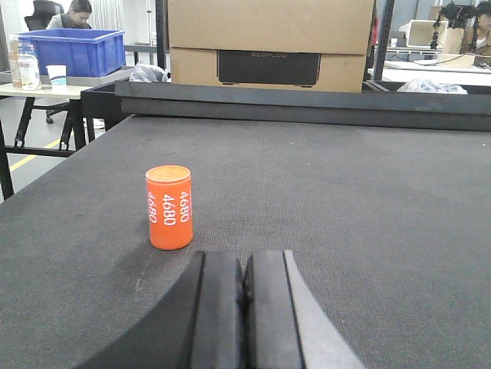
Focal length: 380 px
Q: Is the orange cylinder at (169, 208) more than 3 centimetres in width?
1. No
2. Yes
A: 2.
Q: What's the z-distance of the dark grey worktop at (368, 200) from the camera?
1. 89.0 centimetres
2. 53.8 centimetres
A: 2.
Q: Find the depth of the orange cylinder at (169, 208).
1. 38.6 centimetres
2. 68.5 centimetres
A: 1.
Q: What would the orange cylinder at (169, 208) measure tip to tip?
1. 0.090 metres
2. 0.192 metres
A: 1.
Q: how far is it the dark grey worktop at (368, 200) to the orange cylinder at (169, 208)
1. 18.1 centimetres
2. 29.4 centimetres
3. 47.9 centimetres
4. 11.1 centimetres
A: 2.
